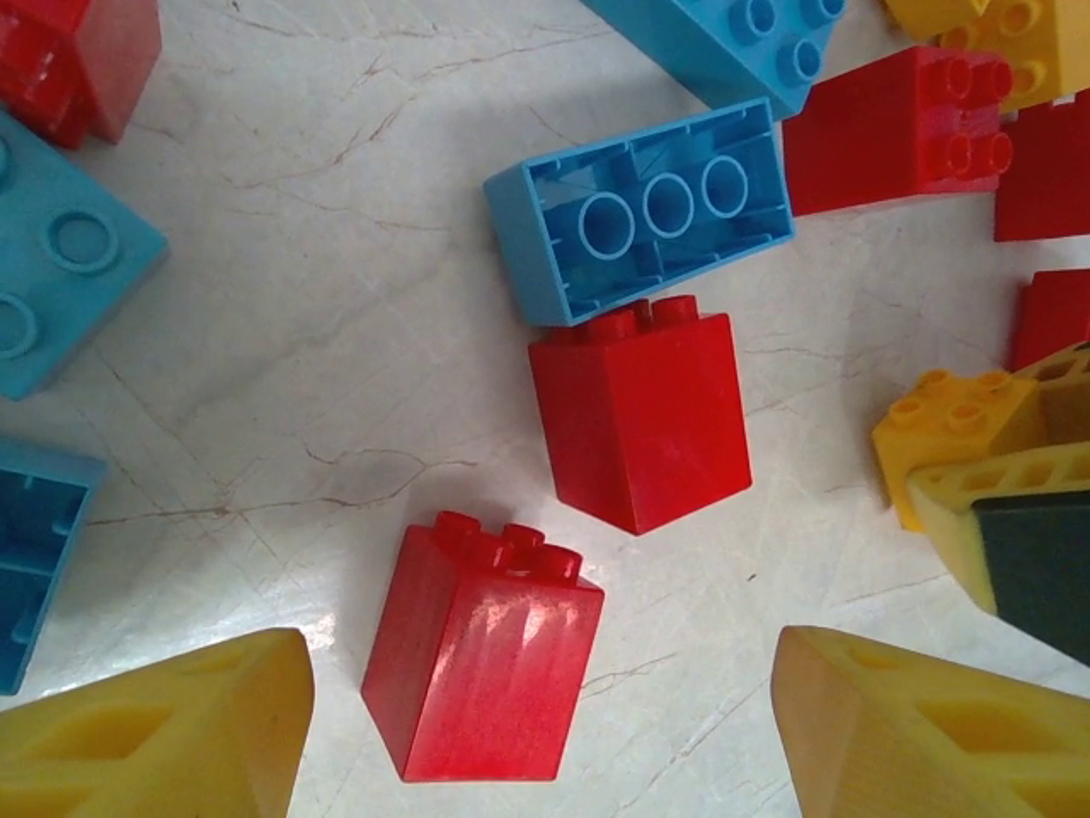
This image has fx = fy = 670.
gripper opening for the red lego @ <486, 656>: 4.3 cm
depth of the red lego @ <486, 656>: 11.9 cm
